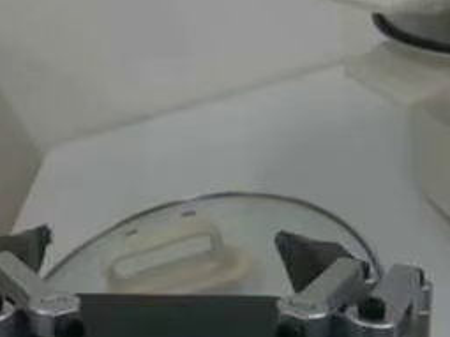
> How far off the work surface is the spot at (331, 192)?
0.0in
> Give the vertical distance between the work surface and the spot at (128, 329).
8.3in
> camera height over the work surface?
11.9in
